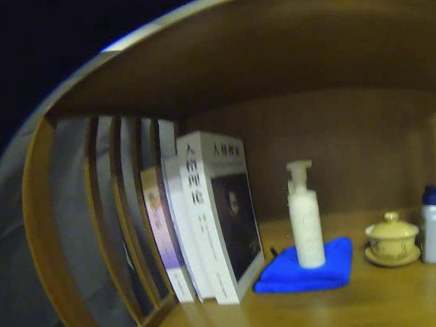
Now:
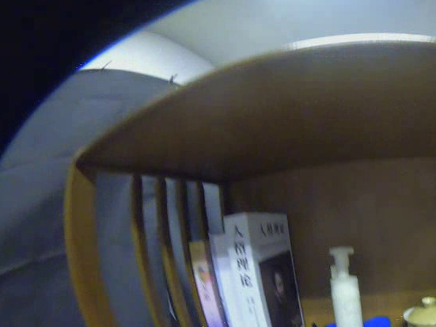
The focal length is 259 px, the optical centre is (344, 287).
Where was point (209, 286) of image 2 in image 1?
[160, 212]
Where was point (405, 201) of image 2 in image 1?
[365, 124]
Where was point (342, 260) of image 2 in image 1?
[299, 173]
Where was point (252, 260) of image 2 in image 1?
[204, 176]
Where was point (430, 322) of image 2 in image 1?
[394, 236]
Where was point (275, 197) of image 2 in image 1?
[230, 126]
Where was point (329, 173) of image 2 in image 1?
[286, 100]
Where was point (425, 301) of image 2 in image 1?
[387, 216]
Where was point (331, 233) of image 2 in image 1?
[287, 155]
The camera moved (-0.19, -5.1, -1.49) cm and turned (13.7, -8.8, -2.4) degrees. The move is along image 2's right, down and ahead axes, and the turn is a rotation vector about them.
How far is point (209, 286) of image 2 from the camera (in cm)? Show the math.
Same point in image 1: (160, 212)
Lens distortion: too large to triangulate
Depth by eye ≈ 35.0 cm
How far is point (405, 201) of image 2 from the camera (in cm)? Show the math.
Same point in image 1: (365, 124)
Lens distortion: too large to triangulate
Depth by eye ≈ 45.1 cm
